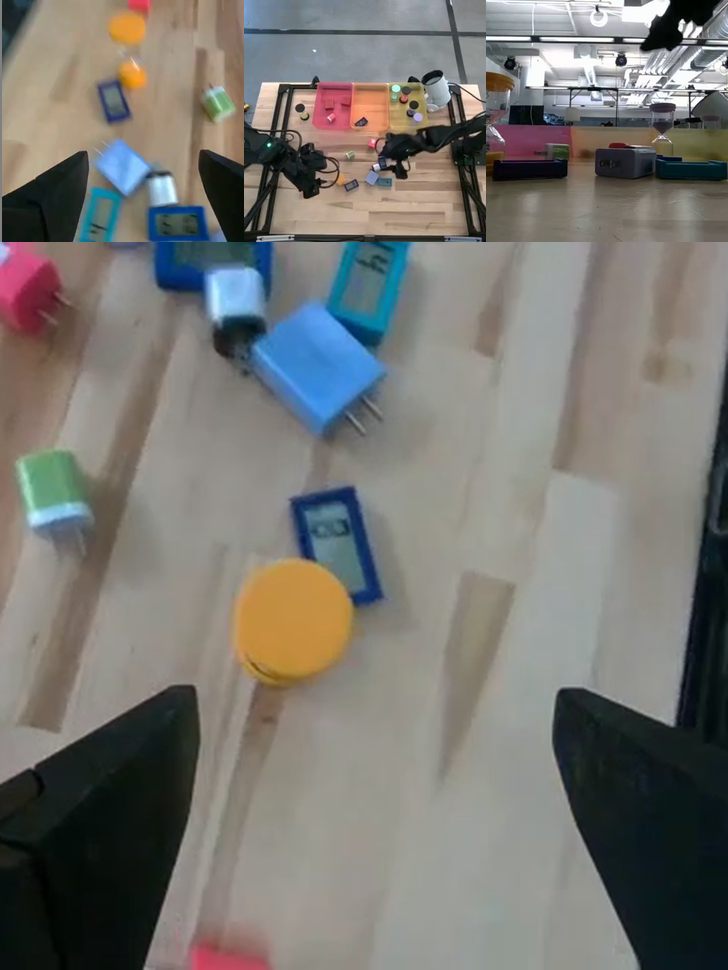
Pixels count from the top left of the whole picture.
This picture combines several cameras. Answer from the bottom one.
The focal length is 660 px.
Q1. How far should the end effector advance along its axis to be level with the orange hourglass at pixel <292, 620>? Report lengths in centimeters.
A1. Roughly 13.1 centimeters.

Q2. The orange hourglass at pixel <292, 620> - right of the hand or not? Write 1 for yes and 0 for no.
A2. 0

